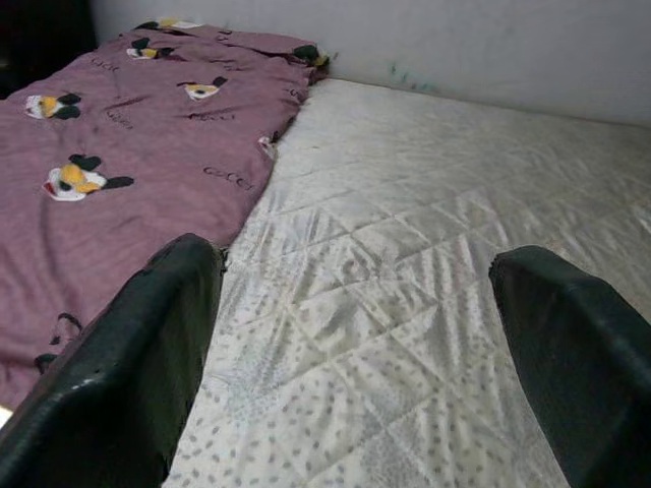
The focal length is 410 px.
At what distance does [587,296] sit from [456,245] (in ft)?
2.12

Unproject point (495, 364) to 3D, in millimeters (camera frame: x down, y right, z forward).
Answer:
(154, 209, 510)

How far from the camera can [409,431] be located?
0.43 m

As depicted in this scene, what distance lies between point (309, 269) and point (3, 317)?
1.201ft

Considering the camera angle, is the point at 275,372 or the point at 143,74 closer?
the point at 275,372

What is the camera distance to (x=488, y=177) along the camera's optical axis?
0.90 meters

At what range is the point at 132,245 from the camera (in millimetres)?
561

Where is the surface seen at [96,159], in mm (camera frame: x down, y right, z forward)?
(-147, -416, 740)

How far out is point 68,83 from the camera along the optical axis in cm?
96.8

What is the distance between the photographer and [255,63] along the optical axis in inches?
45.61

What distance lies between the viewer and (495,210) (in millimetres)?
793

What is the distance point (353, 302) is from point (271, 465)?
234 millimetres

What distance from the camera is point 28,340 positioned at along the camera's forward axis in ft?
1.40

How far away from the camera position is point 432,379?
0.48 meters

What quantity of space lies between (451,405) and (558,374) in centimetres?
42.7

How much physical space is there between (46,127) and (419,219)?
2.448ft

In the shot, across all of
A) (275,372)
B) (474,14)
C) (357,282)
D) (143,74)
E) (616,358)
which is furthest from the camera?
(474,14)

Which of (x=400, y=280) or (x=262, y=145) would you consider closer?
(x=400, y=280)

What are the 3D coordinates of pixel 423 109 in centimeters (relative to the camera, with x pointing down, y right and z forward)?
(-37.5, 27.6, 117.7)

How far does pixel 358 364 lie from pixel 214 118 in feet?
2.15

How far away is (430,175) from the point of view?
0.87 m

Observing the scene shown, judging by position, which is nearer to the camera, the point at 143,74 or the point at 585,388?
the point at 585,388

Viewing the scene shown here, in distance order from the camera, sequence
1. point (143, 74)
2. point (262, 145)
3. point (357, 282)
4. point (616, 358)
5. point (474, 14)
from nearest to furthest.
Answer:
point (616, 358) → point (357, 282) → point (262, 145) → point (143, 74) → point (474, 14)
